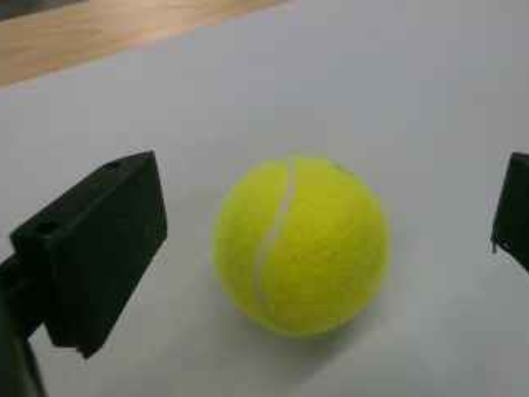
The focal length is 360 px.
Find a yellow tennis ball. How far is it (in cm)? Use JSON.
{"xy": [300, 243], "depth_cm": 10.8}
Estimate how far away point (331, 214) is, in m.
0.112
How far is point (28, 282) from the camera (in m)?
0.060
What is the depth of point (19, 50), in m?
0.255
